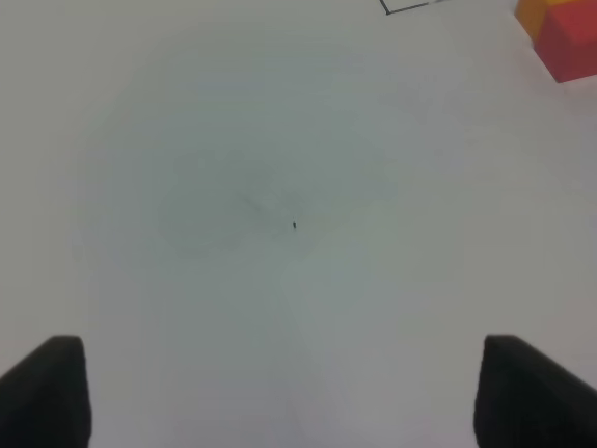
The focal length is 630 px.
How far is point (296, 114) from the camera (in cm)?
46.7
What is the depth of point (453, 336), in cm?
35.2
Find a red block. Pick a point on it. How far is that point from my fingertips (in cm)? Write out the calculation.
Where the fingertips would meet: at (287, 356), depth: about 12.4 cm
Red block: at (566, 47), depth: about 45.8 cm
Forward = object depth - fingertip depth = 45.8 - 12.4 = 33.4 cm
Right of the fingertips: about 21.0 cm
Down from the fingertips: about -14.2 cm
Total distance = sqrt(forward^2 + right^2 + down^2) = sqrt(33.4^2 + 21.0^2 + (-14.2)^2) = 41.9 cm
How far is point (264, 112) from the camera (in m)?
0.471
